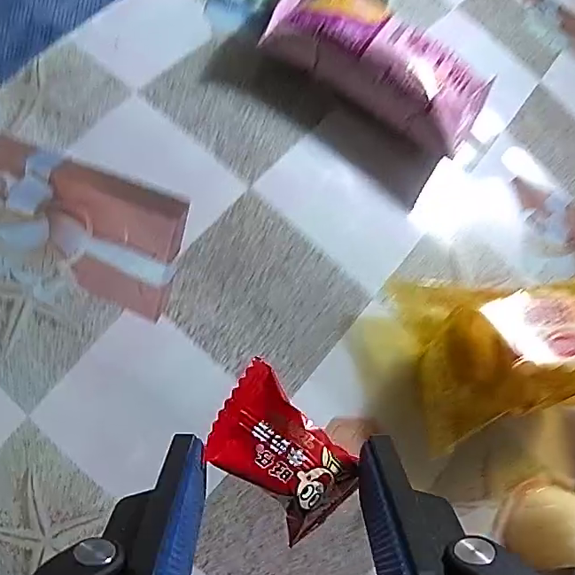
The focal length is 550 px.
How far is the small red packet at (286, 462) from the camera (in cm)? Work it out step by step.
True size ≈ 3.5 cm
Edges: (226, 401), (333, 510)
Size in pixels = √((333 - 226)² + (510 - 401)²) = 153 px
Depth = focal length · true size / size in pixels = 550 · 3.5 / 153 = 12.6 cm
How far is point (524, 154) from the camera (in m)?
0.25
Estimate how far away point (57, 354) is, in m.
0.18
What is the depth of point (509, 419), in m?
0.21
